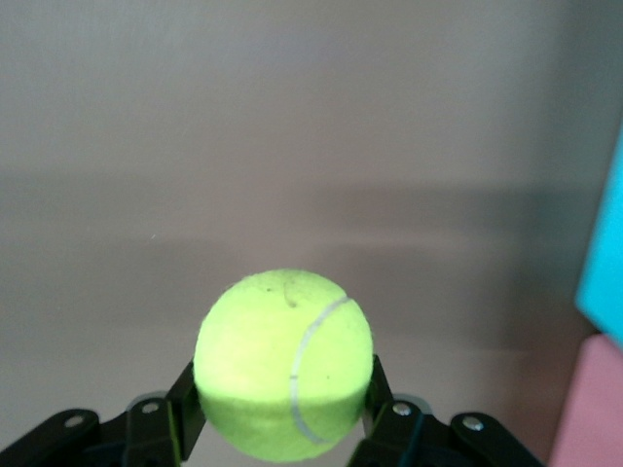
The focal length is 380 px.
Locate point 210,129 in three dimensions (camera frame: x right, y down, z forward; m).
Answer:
(-0.063, -0.064, 0.230)

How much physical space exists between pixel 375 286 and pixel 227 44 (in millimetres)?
179

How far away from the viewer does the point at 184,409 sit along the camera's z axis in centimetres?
12.0

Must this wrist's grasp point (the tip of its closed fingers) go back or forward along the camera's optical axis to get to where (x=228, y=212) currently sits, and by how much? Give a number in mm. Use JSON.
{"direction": "forward", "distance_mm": 82}

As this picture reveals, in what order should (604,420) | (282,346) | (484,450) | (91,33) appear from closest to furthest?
(484,450) < (282,346) < (91,33) < (604,420)

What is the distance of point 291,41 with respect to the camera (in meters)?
0.21

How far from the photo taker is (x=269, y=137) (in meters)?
0.23

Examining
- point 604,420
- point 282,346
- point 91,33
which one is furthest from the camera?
point 604,420

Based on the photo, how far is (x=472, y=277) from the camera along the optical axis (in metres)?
0.26

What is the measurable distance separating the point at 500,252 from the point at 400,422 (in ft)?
0.61

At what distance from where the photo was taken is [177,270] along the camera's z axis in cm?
25.8

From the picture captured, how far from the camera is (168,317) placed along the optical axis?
0.884 feet

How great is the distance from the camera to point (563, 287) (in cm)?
26.4

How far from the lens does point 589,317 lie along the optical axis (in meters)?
0.27

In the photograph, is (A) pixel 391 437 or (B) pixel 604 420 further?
(B) pixel 604 420

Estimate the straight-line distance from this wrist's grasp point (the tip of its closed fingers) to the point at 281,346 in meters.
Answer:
0.06

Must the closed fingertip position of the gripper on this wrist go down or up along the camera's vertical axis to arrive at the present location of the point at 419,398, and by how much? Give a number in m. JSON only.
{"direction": "down", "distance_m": 0.068}

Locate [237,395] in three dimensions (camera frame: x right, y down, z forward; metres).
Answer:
(-0.023, 0.049, 0.114)

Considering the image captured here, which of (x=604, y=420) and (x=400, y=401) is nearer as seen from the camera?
(x=400, y=401)

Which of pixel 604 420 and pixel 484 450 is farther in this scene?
pixel 604 420

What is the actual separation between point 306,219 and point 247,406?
0.487 ft

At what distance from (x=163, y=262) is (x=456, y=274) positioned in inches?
7.94

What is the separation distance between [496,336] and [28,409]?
36.5cm

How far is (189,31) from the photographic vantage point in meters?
0.21

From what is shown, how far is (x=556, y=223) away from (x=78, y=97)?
1.027 ft

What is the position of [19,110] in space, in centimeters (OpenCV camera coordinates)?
(-17.8, -7.5, 22.5)

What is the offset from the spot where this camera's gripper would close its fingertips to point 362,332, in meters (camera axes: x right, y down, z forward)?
(0.028, -0.026, -0.033)
